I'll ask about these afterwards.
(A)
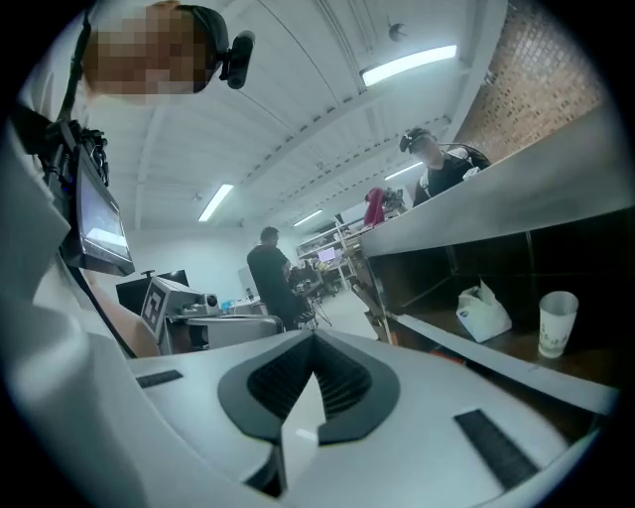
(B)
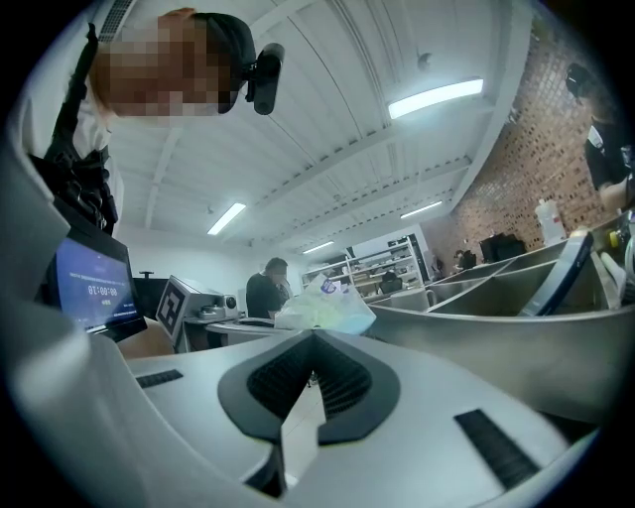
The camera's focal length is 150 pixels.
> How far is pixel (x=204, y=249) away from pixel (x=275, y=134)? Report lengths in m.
Approximately 3.01 m.
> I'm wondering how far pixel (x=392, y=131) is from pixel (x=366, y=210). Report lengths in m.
They're about 2.10 m apart.
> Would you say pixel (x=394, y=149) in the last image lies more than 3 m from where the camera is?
No.
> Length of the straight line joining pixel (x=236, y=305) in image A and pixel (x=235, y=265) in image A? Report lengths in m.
1.19 m
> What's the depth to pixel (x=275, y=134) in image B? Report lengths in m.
I'd say 1.46 m.
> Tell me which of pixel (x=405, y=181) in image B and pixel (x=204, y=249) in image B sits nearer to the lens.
Pixel (x=405, y=181) in image B is closest.
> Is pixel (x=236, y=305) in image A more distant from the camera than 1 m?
Yes.
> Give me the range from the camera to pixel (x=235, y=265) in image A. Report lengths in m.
I'd say 3.56 m.
